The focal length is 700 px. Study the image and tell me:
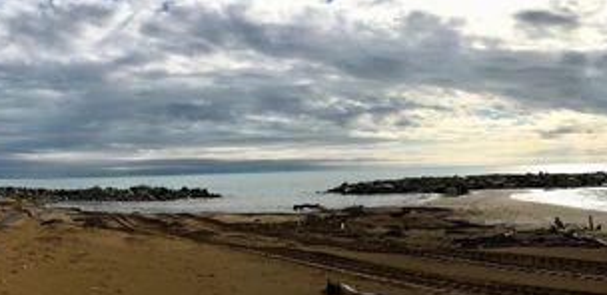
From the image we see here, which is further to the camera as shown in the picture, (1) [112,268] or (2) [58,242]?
(2) [58,242]

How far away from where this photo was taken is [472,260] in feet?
46.9

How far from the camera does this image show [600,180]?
56680 millimetres

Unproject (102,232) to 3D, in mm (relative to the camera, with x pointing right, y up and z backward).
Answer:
(-5102, -2232, -19141)

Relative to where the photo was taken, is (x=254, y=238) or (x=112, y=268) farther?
(x=254, y=238)

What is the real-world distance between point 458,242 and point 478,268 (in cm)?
571

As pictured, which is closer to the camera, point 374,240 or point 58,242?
point 58,242

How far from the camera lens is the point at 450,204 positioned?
116 feet

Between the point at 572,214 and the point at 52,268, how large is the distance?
20.4m

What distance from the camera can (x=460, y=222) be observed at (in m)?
24.7

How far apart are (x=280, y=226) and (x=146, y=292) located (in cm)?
1565

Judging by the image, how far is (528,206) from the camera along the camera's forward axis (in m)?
31.7

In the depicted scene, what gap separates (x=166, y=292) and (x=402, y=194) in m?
43.6

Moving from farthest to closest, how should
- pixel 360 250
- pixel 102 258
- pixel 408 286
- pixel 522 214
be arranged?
pixel 522 214, pixel 360 250, pixel 102 258, pixel 408 286

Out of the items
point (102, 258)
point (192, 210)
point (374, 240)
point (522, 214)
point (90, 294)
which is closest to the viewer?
point (90, 294)

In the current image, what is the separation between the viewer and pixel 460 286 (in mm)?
11027

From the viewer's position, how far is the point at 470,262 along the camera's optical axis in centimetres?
1401

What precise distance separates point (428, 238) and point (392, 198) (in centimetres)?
2668

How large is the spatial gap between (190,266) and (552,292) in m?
6.29

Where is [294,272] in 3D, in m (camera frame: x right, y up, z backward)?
(-0.15, -2.23, -12.60)

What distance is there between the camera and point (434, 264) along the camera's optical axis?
13810mm

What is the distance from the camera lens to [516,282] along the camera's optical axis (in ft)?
37.2

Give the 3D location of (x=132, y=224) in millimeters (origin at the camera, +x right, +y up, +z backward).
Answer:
(-5850, -2728, -25678)
